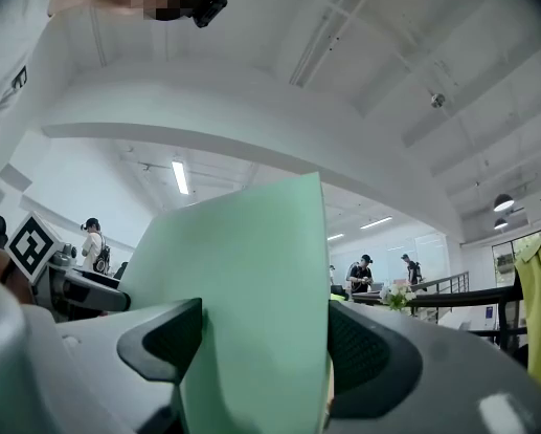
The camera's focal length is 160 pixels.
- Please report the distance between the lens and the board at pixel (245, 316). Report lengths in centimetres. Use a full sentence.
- The range from the camera to the board at pixel (245, 316) is 9.8cm.
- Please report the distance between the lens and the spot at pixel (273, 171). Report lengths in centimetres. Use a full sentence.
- The range from the camera to the spot at pixel (273, 171) is 373.8cm.
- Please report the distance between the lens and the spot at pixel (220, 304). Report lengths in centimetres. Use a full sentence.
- The range from the camera to the spot at pixel (220, 304) is 10.7cm.
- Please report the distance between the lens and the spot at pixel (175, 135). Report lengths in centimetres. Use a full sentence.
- The range from the camera to the spot at pixel (175, 135) is 109.5cm.
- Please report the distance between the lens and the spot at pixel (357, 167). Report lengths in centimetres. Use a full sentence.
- The range from the camera to the spot at pixel (357, 167) is 165.2cm.
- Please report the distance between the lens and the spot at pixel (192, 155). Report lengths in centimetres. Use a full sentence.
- The range from the camera to the spot at pixel (192, 155) is 305.7cm.
